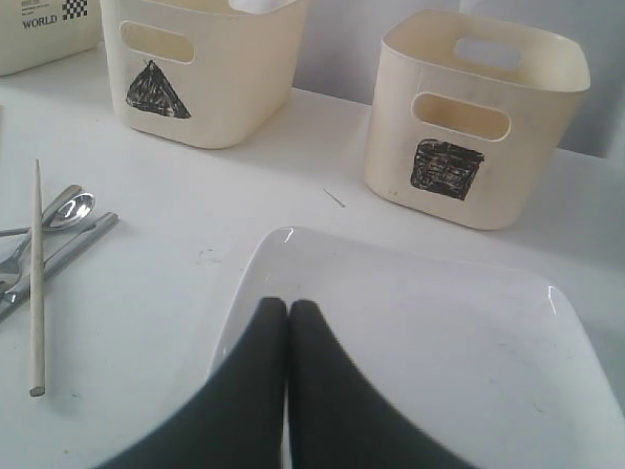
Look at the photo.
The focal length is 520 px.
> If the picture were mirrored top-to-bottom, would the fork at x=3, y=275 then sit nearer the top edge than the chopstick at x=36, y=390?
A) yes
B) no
B) no
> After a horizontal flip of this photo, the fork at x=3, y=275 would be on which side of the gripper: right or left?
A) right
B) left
A) right
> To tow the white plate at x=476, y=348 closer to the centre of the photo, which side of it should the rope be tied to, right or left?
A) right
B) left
B) left
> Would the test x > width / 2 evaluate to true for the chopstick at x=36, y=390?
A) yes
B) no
B) no
